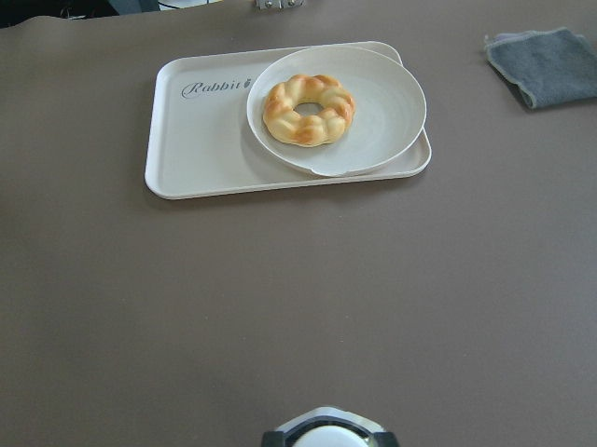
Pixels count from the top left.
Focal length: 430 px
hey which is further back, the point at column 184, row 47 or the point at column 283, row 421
The point at column 184, row 47
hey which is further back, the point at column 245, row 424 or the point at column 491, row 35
The point at column 491, row 35
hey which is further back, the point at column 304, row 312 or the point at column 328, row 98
The point at column 328, row 98
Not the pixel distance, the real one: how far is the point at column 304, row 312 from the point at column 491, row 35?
46.0 cm
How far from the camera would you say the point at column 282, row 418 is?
34.3 cm
